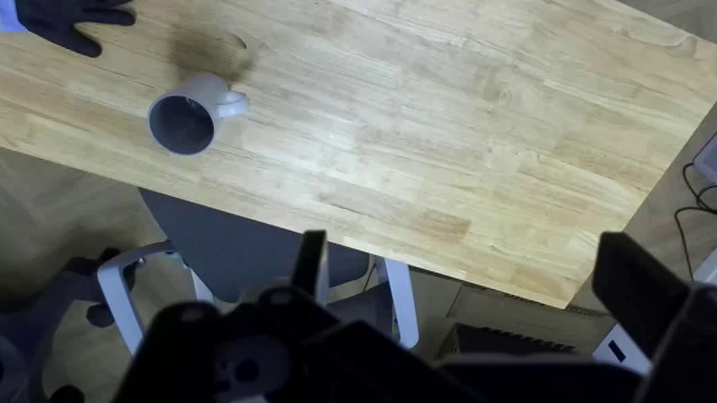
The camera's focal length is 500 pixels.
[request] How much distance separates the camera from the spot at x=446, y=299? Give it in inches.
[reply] 70.6
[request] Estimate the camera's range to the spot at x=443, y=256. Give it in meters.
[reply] 0.891
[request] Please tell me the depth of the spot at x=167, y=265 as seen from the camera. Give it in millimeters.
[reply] 1712
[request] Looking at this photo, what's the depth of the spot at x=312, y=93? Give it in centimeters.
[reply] 74.0
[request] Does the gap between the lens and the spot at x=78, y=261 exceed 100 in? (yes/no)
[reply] No.
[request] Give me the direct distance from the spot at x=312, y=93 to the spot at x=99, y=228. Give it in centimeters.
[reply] 124.9
